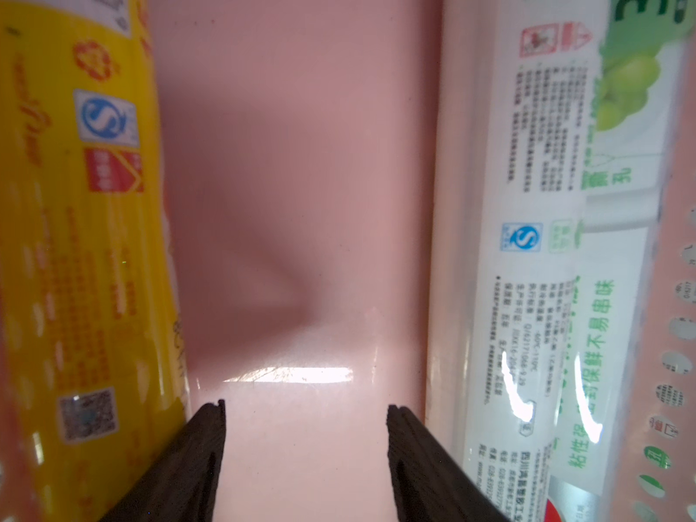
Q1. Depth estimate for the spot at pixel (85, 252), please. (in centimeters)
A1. 5.3 centimeters

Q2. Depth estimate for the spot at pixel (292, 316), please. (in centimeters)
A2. 11.8 centimeters

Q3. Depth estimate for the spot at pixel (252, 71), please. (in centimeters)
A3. 9.5 centimeters

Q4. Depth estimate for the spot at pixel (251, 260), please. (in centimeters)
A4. 10.7 centimeters

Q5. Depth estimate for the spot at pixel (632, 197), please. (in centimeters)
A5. 12.3 centimeters

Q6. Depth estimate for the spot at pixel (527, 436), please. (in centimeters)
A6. 11.7 centimeters

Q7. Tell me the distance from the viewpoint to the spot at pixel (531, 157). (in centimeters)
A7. 9.9 centimeters

